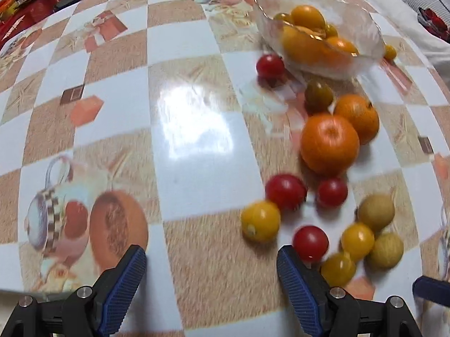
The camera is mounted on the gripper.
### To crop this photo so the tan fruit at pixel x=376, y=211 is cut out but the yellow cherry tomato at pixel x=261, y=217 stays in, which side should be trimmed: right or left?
right

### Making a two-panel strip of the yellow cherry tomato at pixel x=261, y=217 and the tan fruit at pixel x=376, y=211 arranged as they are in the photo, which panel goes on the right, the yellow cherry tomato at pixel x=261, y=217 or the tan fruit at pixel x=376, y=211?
the tan fruit

